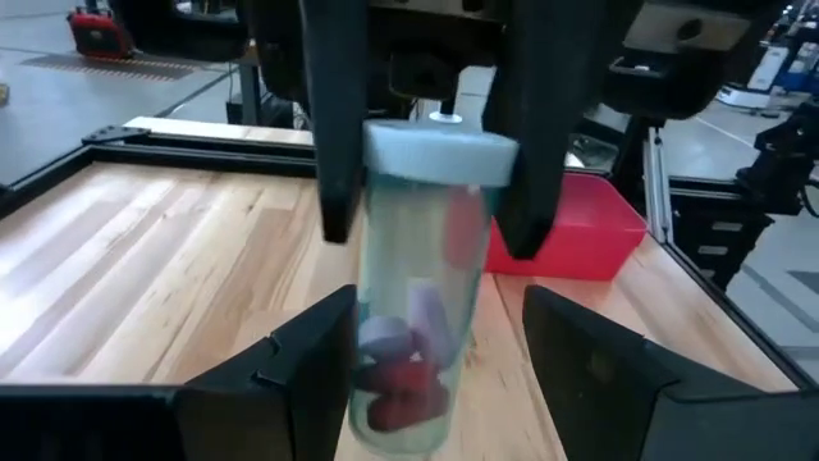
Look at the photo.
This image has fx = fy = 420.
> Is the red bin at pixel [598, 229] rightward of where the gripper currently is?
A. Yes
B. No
A
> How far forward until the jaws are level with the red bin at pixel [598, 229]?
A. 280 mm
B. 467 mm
A
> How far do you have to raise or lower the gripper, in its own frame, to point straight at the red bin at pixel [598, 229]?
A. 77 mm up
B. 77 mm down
B
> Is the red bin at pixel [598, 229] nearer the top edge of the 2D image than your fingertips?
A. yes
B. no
A
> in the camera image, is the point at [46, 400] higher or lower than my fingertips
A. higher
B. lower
B
